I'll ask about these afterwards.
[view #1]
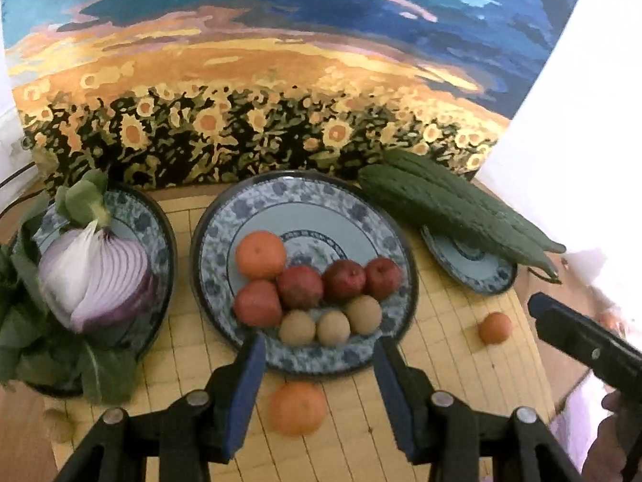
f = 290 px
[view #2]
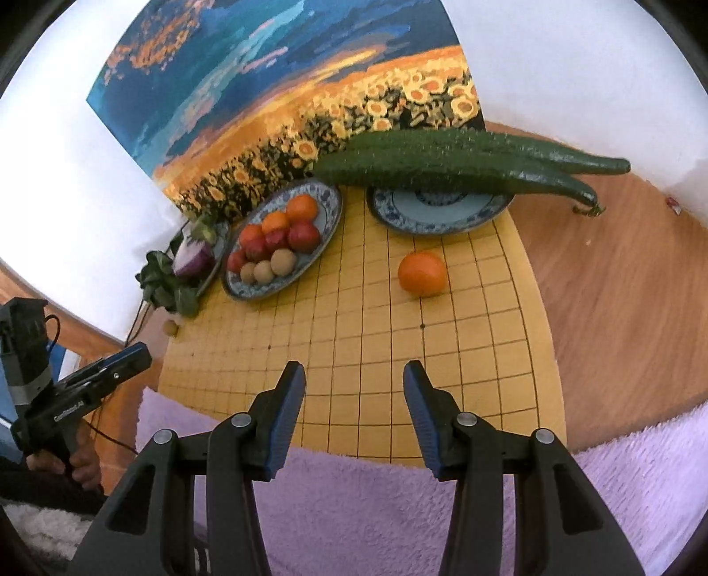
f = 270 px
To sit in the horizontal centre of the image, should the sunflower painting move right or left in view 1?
Right.
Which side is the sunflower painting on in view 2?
Left.
